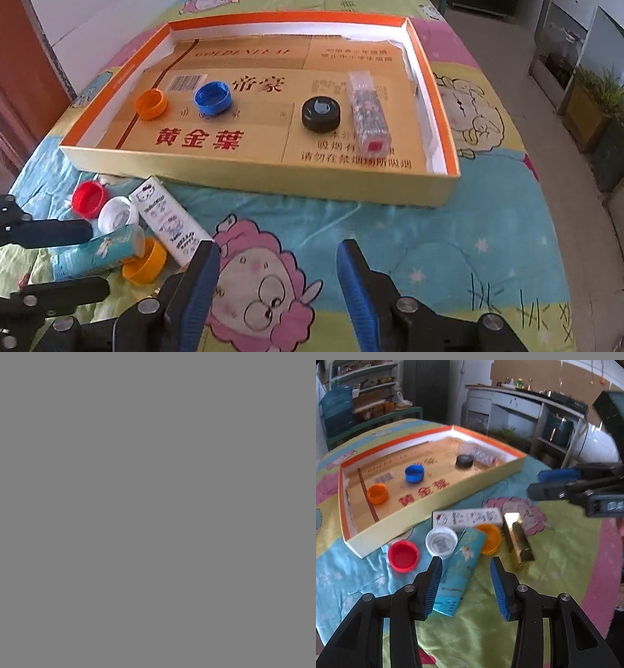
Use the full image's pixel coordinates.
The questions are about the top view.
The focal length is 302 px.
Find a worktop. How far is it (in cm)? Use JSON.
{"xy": [454, 268], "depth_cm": 14.6}
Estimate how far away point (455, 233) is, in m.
0.160
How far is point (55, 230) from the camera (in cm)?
15.1
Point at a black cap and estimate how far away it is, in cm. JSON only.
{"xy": [321, 115], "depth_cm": 21.6}
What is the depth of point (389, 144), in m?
0.193
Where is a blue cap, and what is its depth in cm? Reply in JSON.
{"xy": [213, 97], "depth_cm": 25.4}
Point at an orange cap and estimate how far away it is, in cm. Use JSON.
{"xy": [151, 104], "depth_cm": 26.2}
